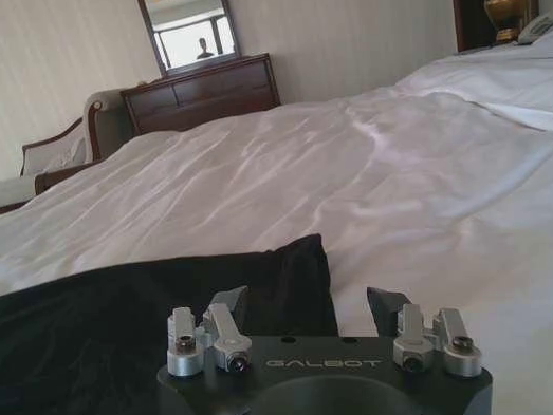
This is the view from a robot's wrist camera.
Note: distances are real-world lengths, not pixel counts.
How far from the spot at pixel (398, 41) is the spot at pixel (309, 73)? Tell me briefly.
Looks like 78 centimeters.
Need depth of the spot at pixel (362, 53) from the camera. Tell me briefly.
I'd say 348 centimeters.
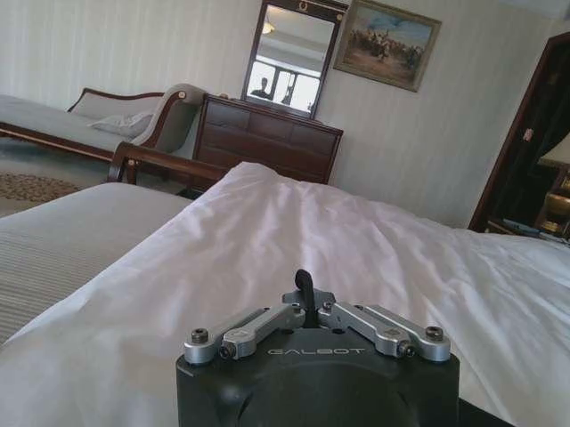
How far from the spot at pixel (348, 164) is the spot at pixel (291, 114)? Tell me briefly.
Looks like 72 centimeters.
Need depth of the spot at pixel (275, 216) from the camera. Tell me briefly.
I'd say 85 centimeters.
